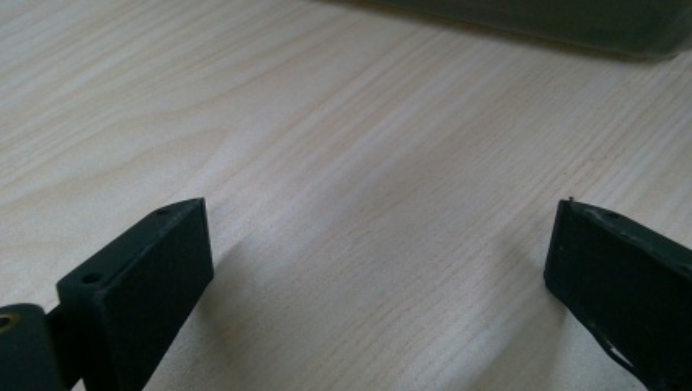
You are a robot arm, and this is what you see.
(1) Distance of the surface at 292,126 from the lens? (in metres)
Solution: 0.121 m
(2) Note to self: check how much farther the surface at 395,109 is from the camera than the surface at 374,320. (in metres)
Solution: 0.030 m
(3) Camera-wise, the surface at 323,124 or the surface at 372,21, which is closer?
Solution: the surface at 323,124
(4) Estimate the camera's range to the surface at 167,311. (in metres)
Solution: 0.069 m
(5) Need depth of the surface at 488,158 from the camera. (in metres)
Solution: 0.114 m
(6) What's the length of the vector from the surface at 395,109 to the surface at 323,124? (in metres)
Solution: 0.026 m
